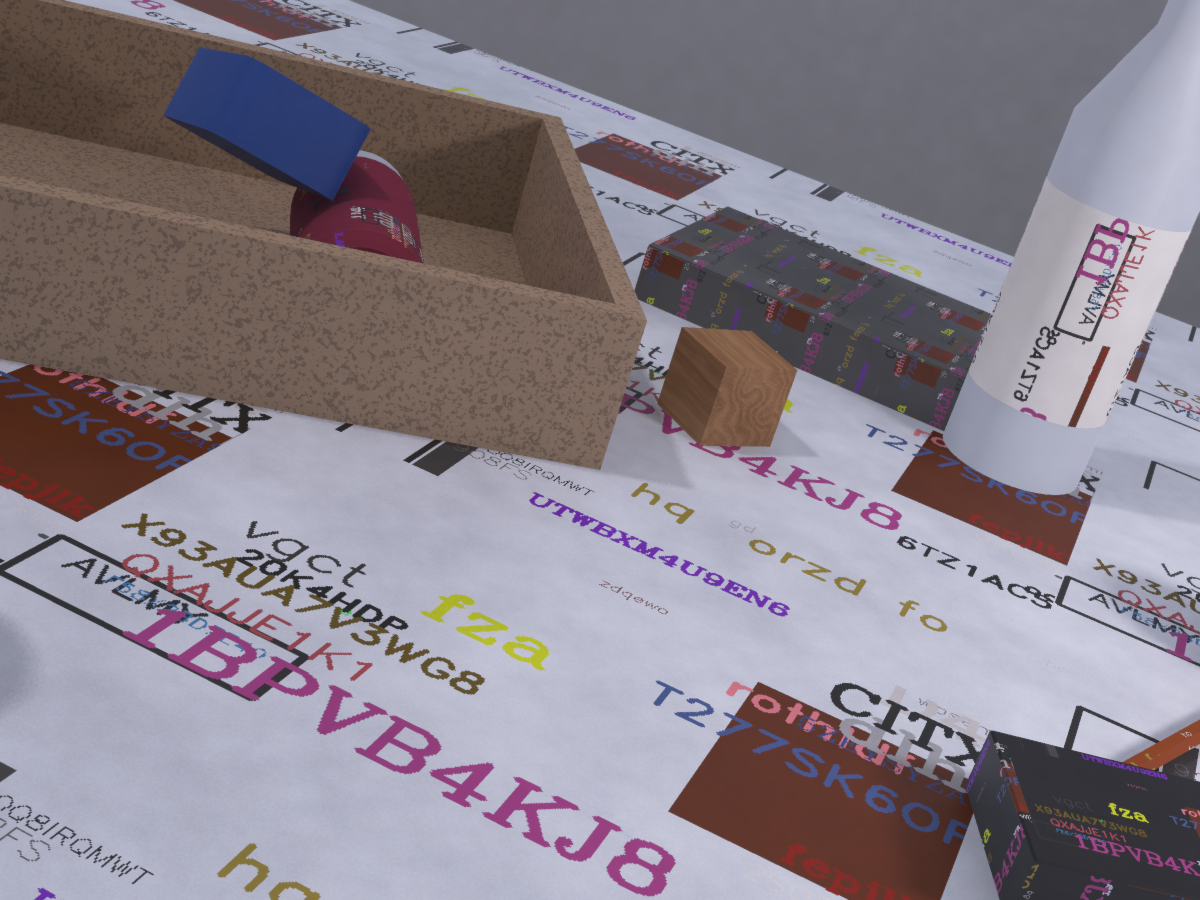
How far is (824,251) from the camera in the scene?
1088mm

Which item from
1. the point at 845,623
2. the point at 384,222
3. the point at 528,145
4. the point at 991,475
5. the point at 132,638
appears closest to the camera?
the point at 132,638

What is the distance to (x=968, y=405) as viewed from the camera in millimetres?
929

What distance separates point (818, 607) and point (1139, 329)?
0.882 feet

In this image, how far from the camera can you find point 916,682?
70.5 cm

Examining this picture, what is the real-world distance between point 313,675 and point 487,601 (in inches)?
3.69

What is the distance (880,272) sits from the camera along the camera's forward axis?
1.081 meters

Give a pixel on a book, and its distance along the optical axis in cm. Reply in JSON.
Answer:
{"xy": [818, 310], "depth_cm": 98.2}

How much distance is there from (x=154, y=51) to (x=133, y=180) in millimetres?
75

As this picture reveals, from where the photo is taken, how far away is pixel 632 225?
1.137 metres

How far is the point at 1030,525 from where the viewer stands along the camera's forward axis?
0.880 meters

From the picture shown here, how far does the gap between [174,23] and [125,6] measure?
39 mm

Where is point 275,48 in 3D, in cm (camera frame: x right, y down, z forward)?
(-23.4, -29.0, 127.6)

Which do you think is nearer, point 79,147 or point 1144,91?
point 1144,91

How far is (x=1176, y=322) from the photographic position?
1.295 metres

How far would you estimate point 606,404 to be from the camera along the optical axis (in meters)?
0.784

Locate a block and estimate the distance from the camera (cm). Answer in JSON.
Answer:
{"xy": [726, 387], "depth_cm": 84.3}

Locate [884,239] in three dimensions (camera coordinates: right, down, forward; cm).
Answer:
(20.5, -15.2, 127.5)

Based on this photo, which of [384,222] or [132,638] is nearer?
[132,638]
